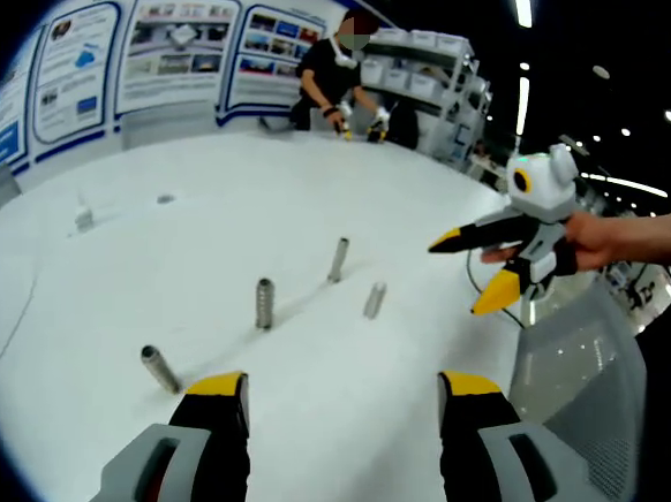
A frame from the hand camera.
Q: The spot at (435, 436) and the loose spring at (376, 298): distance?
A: 16.3 cm
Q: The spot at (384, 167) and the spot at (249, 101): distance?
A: 183.5 cm
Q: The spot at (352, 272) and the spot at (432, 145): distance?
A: 237.9 cm
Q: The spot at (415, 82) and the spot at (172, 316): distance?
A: 271.3 cm
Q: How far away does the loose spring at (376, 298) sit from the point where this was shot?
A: 27.0 cm
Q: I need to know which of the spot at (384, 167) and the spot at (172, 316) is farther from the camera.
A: the spot at (384, 167)
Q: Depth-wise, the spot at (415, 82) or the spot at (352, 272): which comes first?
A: the spot at (352, 272)
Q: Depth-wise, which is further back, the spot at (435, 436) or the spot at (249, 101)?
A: the spot at (249, 101)
